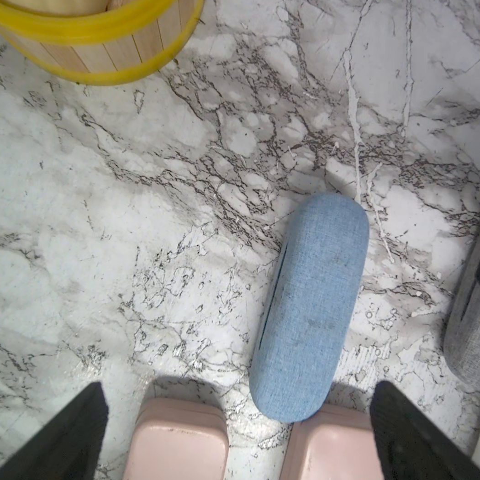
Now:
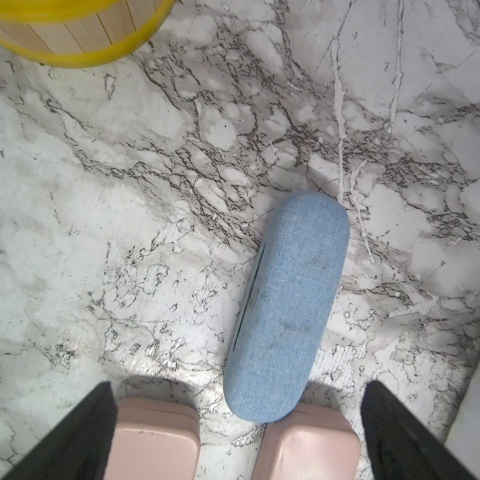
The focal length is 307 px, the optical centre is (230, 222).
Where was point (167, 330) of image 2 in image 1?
[194, 331]
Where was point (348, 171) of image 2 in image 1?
[364, 173]
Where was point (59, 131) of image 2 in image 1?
[92, 143]
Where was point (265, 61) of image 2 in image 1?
[281, 73]
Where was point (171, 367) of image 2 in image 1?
[197, 368]
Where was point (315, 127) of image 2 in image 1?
[331, 132]
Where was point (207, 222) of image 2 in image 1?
[230, 225]
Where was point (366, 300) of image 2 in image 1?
[387, 299]
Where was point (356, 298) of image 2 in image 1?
[377, 297]
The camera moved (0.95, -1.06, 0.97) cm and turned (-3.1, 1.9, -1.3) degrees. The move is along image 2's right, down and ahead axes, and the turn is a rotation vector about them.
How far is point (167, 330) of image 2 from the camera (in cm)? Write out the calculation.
Match in image 1: (194, 331)
Lens distortion: small, but non-square pixels can throw off triangulation
Estimated depth ≈ 22.9 cm
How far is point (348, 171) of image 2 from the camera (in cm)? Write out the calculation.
Match in image 1: (364, 173)
Lens distortion: small
With the camera's turn undone = (364, 173) rotated by (3.1, -1.9, 1.3) degrees = (355, 160)
Parallax in y = 160 - 171 = -11 px
Pixels from centre = 160 - 222 = -62 px
Depth = (focal length · move down - pixels from centre · move ahead) / parallax = (307 · (-1.06) - (-62) · 0.97) / (-11) = (-325.42 - (-60.14)) / (-11) = -265.28 / (-11) = 24.1 cm
